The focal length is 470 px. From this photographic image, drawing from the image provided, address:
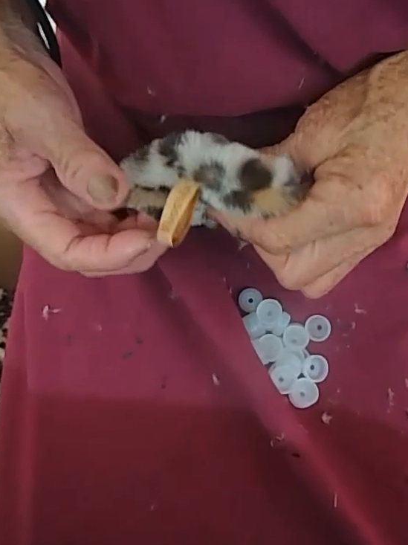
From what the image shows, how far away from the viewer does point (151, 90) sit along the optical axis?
9.62 inches

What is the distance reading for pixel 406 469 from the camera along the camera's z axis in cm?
26.3

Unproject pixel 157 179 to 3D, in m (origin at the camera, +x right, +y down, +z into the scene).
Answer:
(-0.020, -0.045, 0.225)

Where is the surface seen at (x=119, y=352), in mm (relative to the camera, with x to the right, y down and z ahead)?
(-48, 47, 297)

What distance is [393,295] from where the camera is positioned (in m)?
0.286

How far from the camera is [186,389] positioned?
0.948 ft

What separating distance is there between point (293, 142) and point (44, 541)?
0.795 ft

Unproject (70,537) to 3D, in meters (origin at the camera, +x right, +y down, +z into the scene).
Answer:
(-0.067, 0.137, 0.268)

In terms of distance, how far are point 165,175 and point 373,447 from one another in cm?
19.7

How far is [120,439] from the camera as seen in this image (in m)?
0.282

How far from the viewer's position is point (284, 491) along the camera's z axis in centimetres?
27.0

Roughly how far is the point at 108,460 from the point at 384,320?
18.2 centimetres

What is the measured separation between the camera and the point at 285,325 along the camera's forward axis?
0.308 m

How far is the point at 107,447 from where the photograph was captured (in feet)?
0.922

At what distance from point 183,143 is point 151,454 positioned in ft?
0.574

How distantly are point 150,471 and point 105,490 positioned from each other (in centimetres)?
2.5

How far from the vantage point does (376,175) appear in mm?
191

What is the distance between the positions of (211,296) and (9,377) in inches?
5.44
